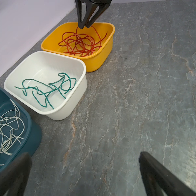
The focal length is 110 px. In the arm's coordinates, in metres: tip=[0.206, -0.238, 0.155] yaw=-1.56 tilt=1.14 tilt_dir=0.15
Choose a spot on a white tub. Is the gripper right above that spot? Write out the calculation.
White tub: at (42, 59)
Going straight down, the gripper lands at: (103, 174)
Gap right in the picture ≈ -0.169 m
Gap up in the picture ≈ 0.321 m
Picture right, in the arm's axes = (cos(yaw), sin(yaw)) = (cos(-1.56), sin(-1.56)) = (0.011, -1.000)
Picture up, in the arm's axes = (-sin(yaw), cos(yaw)) = (1.000, 0.011)
Move = gap right · picture right + gap up · picture up = -0.169 · (0.011, -1.000) + 0.321 · (1.000, 0.011) = (0.319, 0.173) m
Goal = tip + move = (0.206, -0.238) + (0.319, 0.173) = (0.525, -0.065) m
Distance to move = √(0.319² + 0.173²) = 0.363 m
Lined up (within 0.02 m)? 0.363 ≥ 0.02, so no
